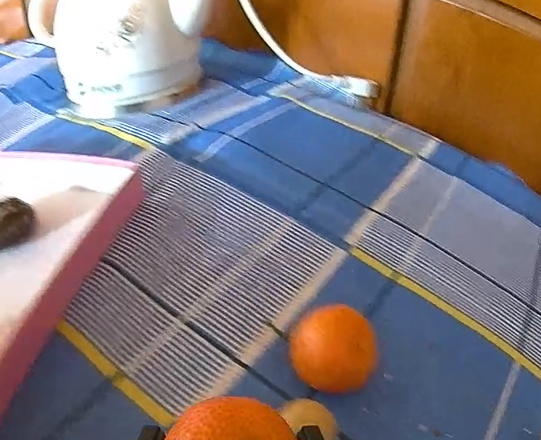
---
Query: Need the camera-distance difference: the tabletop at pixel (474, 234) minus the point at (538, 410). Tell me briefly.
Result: 106 millimeters farther.
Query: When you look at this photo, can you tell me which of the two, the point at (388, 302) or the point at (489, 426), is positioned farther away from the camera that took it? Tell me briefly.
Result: The point at (388, 302) is further away.
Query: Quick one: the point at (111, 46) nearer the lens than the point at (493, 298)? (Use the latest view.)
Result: no
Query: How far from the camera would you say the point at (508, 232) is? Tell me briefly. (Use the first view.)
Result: Estimated at 299 millimeters.
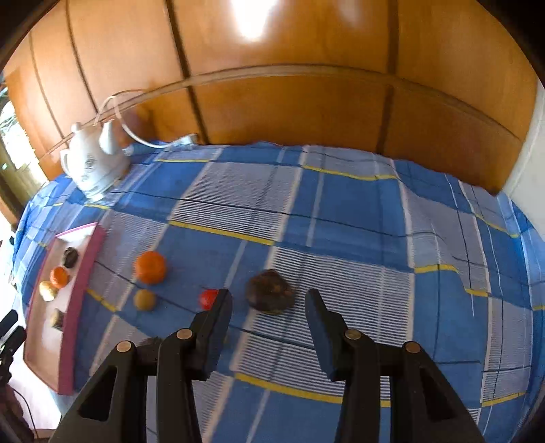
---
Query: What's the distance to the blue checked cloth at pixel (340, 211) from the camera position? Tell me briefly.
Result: The depth is 270 millimeters.
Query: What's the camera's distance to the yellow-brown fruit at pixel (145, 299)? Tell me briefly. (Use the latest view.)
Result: 202 millimeters or so.
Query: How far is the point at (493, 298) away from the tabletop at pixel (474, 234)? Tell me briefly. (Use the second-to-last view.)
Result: roughly 63 millimeters
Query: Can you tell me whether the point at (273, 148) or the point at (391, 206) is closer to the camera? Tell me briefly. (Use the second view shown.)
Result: The point at (391, 206).
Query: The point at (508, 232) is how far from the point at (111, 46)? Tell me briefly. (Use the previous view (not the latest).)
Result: 375 millimeters
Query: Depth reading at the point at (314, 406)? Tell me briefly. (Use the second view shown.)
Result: Depth: 140 millimeters.
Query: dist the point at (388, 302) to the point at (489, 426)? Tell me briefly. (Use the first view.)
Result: 93 millimeters
